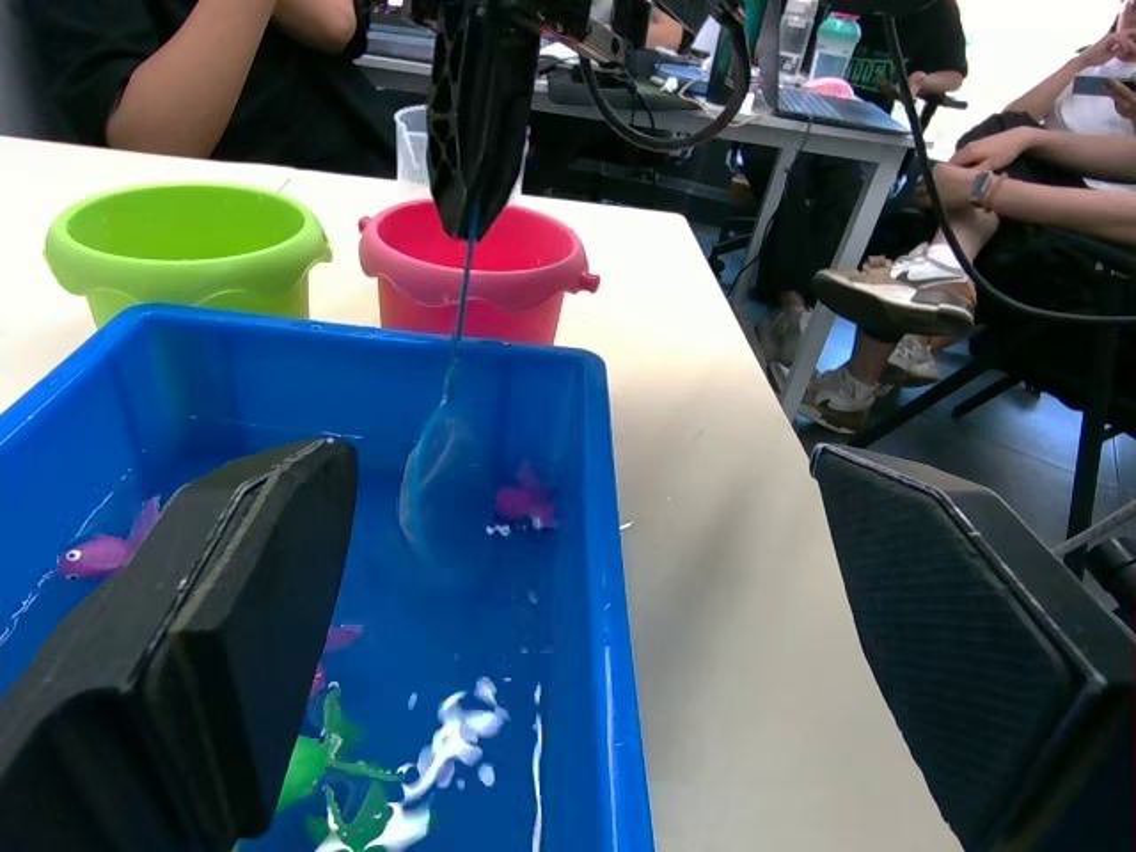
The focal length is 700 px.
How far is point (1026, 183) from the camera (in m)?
1.005
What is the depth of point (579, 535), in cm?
21.5
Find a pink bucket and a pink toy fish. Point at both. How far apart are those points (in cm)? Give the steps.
Pink bucket: pixel (416, 302), depth ≈ 31.5 cm
Pink toy fish: pixel (526, 501), depth ≈ 30.1 cm
Gap across the image ≈ 10.2 cm
Depth gap = 31.5 - 30.1 = 1.4 cm
Distance = √(gap across the image² + depth gap²) = √(10.2² + 1.4²) = 10.3 cm
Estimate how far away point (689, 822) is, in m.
0.211
